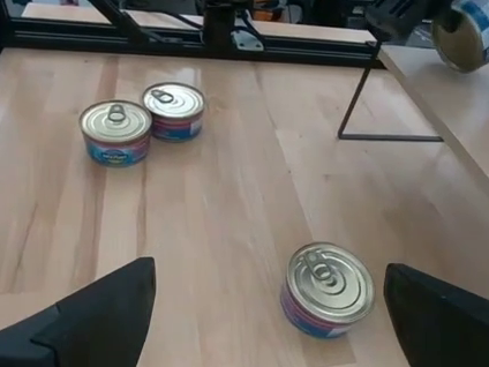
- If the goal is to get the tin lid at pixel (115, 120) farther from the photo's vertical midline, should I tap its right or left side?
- right
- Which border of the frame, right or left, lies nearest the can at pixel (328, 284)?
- right
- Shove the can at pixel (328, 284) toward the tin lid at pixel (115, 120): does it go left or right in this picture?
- left
